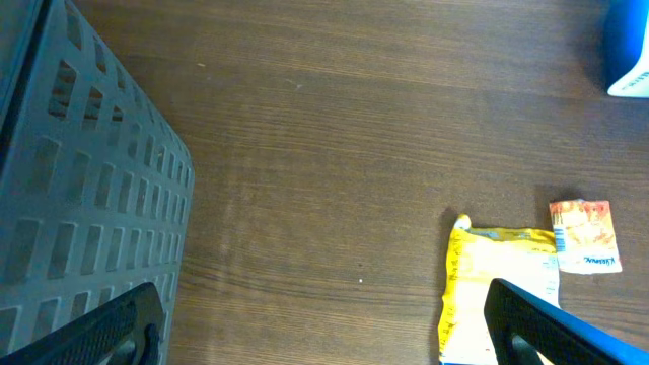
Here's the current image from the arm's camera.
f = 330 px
Prompt: Length of the straight line joining the surface at [567, 143] and the grey crate near [82, 203]?
Response: 48.1 centimetres.

Prompt: Measure the surface at [569, 344] to the surface at [412, 61], straight line.
Response: 40.4 centimetres.

Prompt: At what distance from the camera does the grey crate near [82, 203] appear?
Response: 18.3 centimetres.

